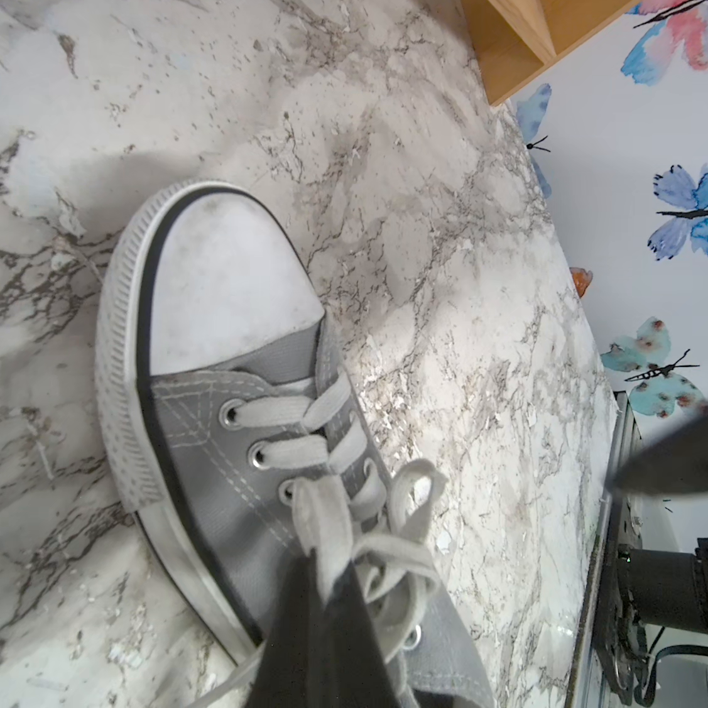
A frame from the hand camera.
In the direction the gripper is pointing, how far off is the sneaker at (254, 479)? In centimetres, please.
3.9
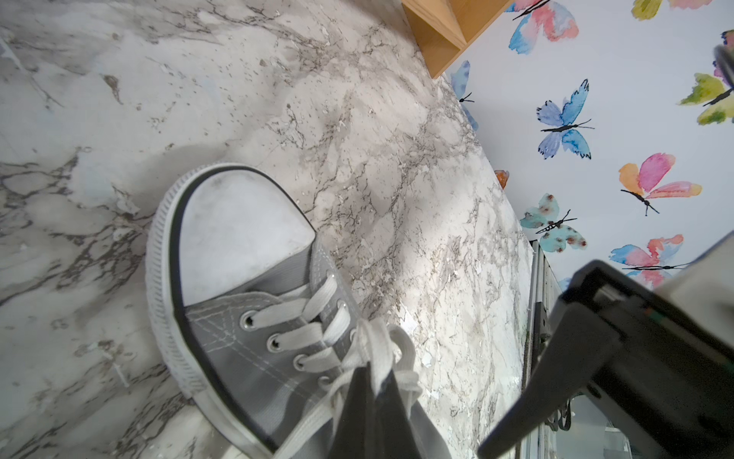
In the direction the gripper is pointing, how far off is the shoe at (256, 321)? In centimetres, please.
2.4
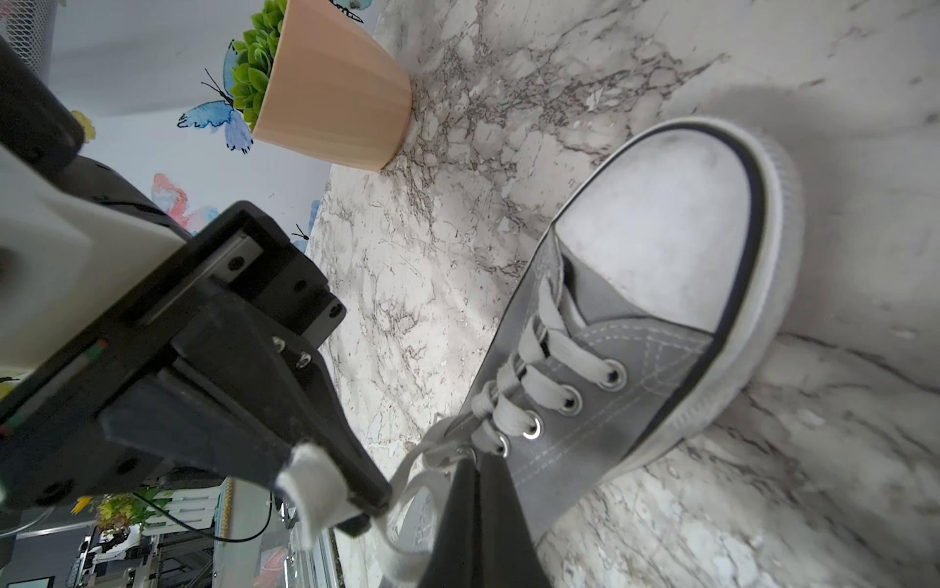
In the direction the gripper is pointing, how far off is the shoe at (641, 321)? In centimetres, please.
2.2
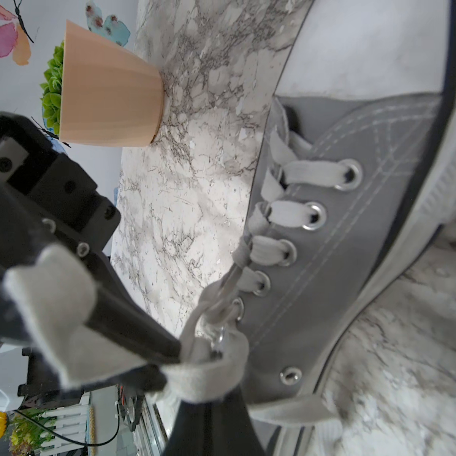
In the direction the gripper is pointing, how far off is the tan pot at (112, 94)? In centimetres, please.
28.3
